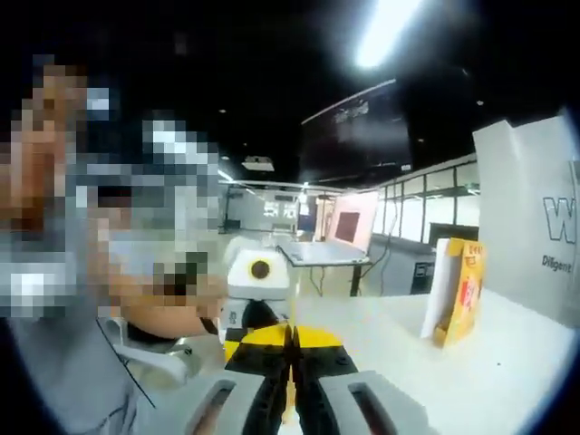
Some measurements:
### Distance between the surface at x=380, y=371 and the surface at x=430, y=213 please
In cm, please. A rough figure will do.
Estimated: 445 cm.

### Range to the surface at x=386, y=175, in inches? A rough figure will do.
Estimated at 22 in.

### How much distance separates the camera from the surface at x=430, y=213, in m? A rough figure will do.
Maybe 3.49 m.

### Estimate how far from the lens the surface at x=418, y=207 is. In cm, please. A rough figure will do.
About 386 cm.

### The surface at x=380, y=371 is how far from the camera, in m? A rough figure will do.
It's roughly 0.25 m from the lens.

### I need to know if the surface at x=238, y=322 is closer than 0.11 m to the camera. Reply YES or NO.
NO.

